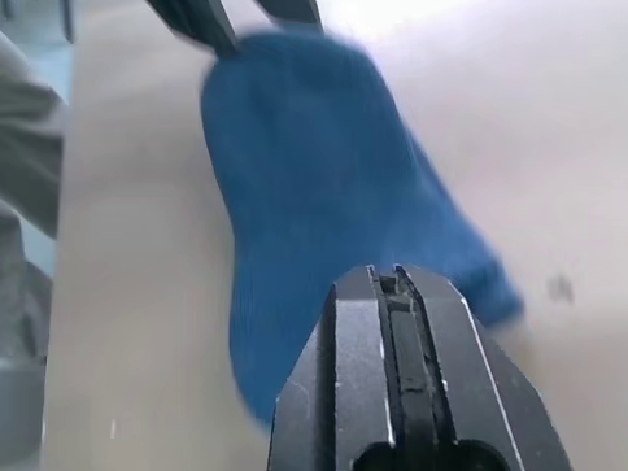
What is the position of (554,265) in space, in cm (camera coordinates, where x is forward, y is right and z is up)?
(17.4, 8.3, -1.0)

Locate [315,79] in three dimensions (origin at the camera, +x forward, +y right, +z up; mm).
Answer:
(204, 1, 62)

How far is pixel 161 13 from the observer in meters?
0.21

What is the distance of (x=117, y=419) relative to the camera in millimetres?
163

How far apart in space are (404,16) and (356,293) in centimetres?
25.4

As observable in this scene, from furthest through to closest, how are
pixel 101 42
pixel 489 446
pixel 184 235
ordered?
1. pixel 101 42
2. pixel 184 235
3. pixel 489 446

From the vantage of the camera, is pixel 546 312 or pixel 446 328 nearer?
pixel 446 328

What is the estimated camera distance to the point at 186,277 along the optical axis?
0.643 feet

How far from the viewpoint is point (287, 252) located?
0.17m

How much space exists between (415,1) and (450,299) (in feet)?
0.88

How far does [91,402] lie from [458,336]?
14.2 cm

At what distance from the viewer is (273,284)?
6.23 inches

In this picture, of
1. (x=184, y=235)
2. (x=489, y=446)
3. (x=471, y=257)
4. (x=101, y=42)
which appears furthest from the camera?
(x=101, y=42)

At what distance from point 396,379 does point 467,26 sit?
25.8 centimetres

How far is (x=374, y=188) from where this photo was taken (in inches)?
7.07

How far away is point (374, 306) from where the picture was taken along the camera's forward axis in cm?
7.3

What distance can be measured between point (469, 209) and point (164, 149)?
0.471 feet

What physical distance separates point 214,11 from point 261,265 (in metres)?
0.10

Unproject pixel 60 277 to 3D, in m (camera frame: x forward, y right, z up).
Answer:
(0.206, -0.101, -0.017)

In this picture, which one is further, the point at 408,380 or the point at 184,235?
the point at 184,235

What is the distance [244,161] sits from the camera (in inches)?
7.66

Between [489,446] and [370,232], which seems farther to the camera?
[370,232]

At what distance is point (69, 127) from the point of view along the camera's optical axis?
0.890 ft
